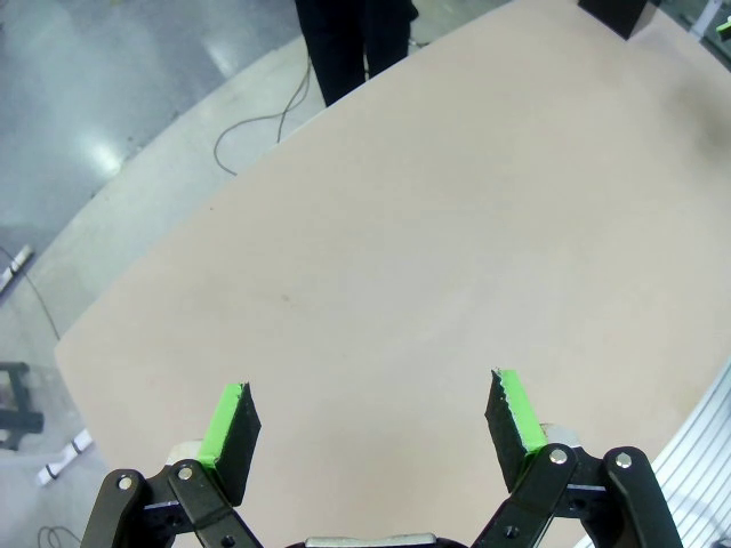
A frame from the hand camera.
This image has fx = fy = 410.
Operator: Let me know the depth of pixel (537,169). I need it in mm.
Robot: It's about 471 millimetres away.
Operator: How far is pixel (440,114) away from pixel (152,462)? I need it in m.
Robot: Around 0.564 metres.
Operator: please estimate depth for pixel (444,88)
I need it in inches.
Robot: That's 20.2 inches.
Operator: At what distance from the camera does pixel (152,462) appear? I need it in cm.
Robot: I'd estimate 41.5 centimetres.
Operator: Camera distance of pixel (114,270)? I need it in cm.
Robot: The camera is 154.8 centimetres from pixel (114,270).
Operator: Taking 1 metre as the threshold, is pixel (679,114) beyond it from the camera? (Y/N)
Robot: N
